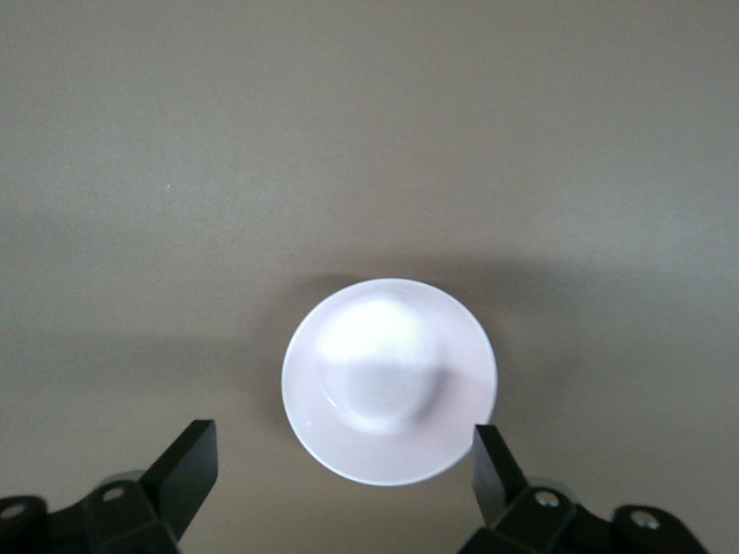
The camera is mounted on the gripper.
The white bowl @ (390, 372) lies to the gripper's right.
